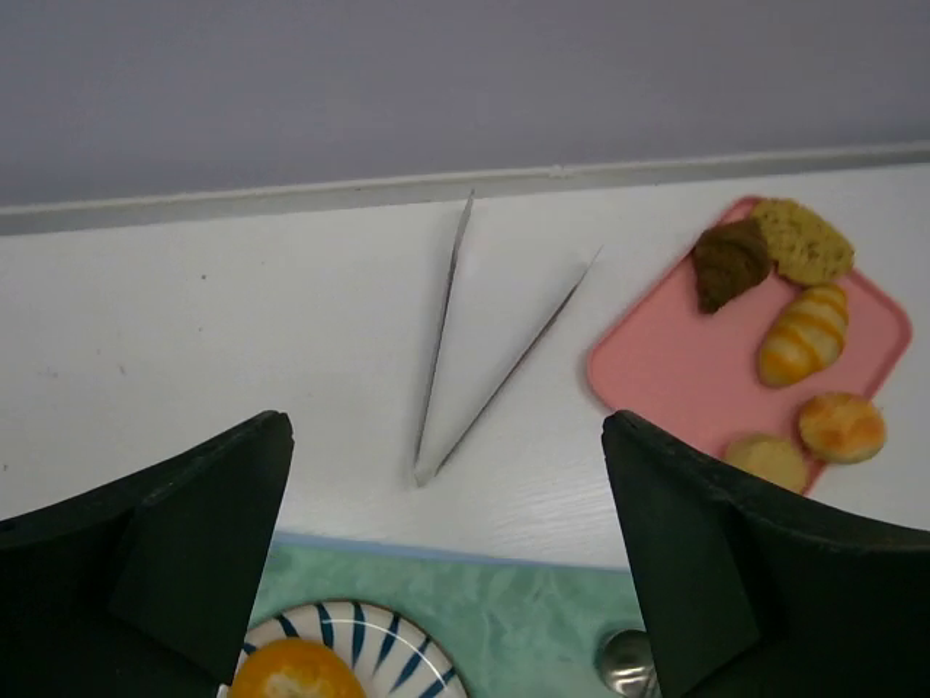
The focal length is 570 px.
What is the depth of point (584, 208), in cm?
57.2
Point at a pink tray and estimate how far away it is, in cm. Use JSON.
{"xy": [673, 364], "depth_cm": 52.0}
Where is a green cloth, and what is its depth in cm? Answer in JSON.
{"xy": [520, 628], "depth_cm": 41.4}
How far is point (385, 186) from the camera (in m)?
0.55
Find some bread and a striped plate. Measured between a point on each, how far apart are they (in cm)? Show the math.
Bread: pixel (840, 425), depth ≈ 47.3 cm
Striped plate: pixel (395, 660), depth ≈ 39.4 cm
Gap across the image ≈ 39.5 cm
Depth gap = 47.3 − 39.4 = 7.9 cm
Total distance = √(gap across the image² + depth gap²) = √(39.5² + 7.9²) = 40.3 cm
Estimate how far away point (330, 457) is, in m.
0.45
